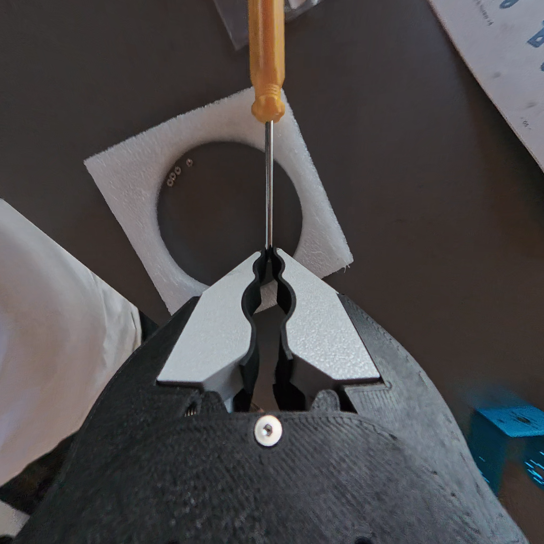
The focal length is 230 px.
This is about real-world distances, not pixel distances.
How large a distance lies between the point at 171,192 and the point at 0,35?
118 millimetres

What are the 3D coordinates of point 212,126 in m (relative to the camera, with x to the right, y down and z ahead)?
(-0.036, -0.088, 0.139)

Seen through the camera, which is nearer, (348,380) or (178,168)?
(348,380)

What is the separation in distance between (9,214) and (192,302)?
0.846 ft

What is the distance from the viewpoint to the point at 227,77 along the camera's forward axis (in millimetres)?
137

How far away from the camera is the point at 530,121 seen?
0.146 metres

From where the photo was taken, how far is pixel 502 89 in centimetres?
14.5

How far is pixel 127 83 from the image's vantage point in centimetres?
13.4

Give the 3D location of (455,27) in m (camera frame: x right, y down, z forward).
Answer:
(0.113, -0.151, 0.141)

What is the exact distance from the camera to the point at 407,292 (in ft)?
0.553

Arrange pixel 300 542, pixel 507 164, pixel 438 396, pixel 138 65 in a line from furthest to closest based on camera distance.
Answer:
pixel 507 164 → pixel 138 65 → pixel 438 396 → pixel 300 542

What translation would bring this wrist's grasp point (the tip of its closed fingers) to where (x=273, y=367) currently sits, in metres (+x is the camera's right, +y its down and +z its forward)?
(0.003, 0.085, 0.018)

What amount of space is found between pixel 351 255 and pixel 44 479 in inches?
80.28

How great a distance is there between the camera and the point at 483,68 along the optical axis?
0.144 metres

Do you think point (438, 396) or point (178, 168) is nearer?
point (438, 396)

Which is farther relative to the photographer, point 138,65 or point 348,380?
point 138,65

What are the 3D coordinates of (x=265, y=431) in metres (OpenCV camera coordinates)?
(-0.001, 0.037, 0.052)

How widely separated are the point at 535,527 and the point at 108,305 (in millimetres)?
526

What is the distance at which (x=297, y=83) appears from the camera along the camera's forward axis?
140 millimetres

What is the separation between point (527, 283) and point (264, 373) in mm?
212

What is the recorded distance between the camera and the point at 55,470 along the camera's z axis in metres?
1.249

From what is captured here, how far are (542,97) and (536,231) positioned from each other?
0.087 metres

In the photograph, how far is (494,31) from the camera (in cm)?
14.2

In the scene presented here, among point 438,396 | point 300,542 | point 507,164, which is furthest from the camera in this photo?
point 507,164

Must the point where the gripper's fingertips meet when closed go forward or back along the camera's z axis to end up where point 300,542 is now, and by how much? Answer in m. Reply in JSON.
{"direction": "back", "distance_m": 0.116}

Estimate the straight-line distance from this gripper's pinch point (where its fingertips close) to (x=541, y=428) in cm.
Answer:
24.3

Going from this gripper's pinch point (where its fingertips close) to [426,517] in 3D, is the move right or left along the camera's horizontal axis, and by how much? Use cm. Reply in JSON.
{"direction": "right", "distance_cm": 2.8}
